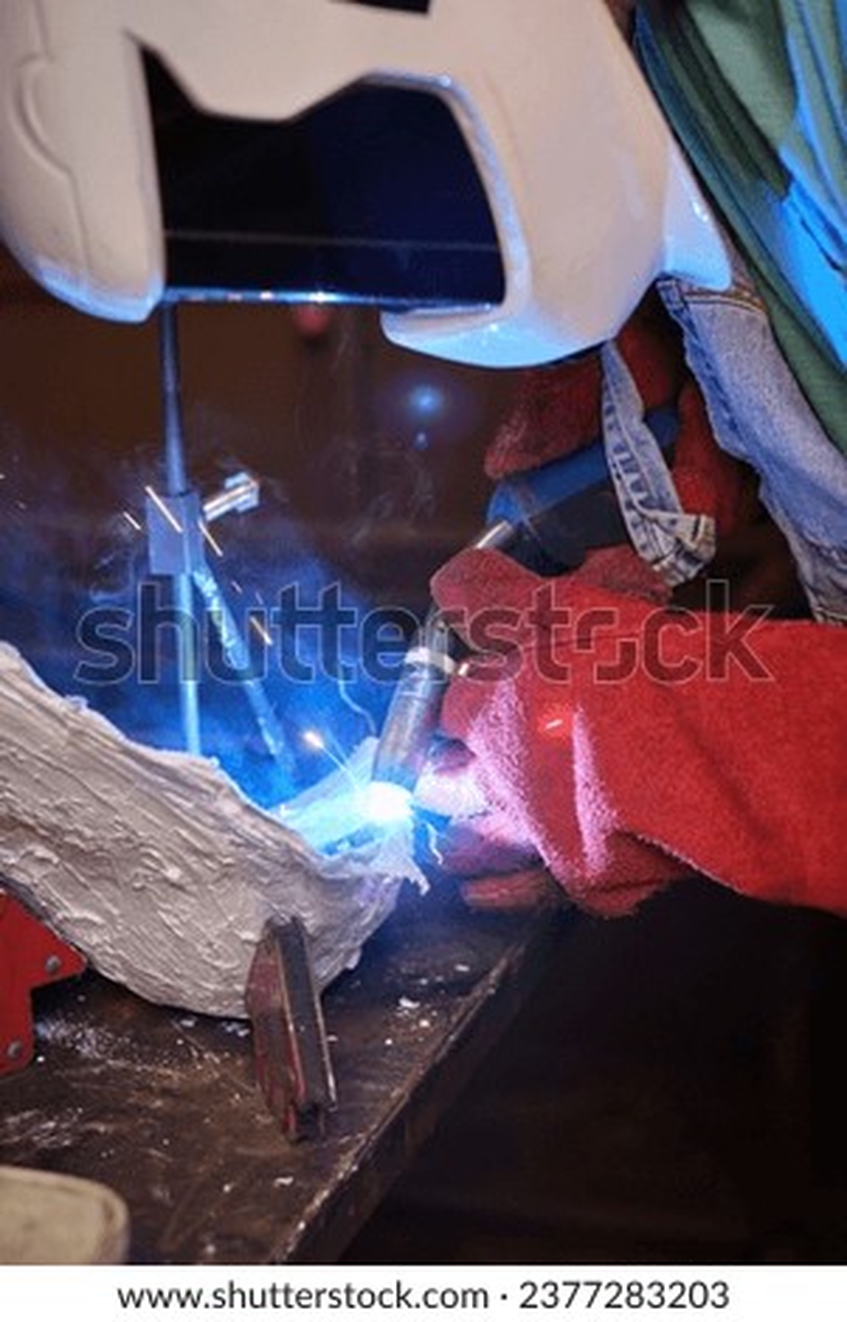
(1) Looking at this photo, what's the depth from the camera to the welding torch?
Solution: 44.3 inches.
